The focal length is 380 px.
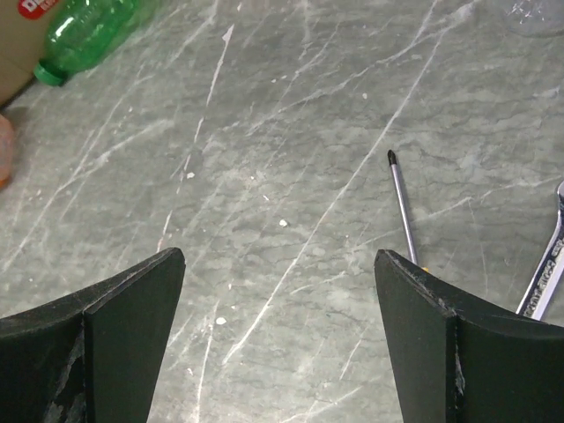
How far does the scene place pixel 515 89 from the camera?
28.3 centimetres

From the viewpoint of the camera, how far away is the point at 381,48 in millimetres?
338

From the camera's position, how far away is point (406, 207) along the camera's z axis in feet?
0.941

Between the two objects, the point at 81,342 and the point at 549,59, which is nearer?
the point at 81,342

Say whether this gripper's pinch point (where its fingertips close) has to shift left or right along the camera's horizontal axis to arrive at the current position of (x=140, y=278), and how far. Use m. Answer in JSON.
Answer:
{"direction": "left", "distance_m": 0.040}

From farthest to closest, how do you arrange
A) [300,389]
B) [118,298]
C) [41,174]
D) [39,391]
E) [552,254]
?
[41,174] > [300,389] > [552,254] > [118,298] > [39,391]

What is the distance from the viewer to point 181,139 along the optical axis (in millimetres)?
391

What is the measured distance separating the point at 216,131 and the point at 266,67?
81 mm

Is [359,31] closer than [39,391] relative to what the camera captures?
No

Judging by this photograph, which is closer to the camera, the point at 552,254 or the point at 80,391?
the point at 80,391

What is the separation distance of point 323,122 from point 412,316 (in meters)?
0.257

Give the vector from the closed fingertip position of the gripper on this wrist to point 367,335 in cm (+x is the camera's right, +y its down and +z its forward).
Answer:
(6.2, 7.0, 12.1)

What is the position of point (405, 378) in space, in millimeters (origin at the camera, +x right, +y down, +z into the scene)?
(37, 49, 111)

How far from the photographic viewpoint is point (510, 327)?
7.0 cm

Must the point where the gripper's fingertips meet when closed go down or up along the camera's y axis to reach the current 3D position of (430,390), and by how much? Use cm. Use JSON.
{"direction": "down", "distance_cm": 2.5}

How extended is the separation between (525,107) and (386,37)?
0.134 metres

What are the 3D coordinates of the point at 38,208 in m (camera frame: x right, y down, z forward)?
(-0.275, -0.004, 0.438)

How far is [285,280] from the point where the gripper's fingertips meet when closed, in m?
0.160

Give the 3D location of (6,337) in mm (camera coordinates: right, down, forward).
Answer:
(-45, 20, 63)

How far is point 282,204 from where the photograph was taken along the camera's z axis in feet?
1.072

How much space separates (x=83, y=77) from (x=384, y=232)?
1.383 ft

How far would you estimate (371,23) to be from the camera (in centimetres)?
35.0

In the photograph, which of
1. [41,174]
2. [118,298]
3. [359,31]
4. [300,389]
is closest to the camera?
[118,298]

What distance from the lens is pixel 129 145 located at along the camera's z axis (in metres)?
0.415

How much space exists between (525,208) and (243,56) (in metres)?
0.295

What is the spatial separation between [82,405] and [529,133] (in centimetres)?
30.8

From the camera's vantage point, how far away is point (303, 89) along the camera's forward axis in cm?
35.5
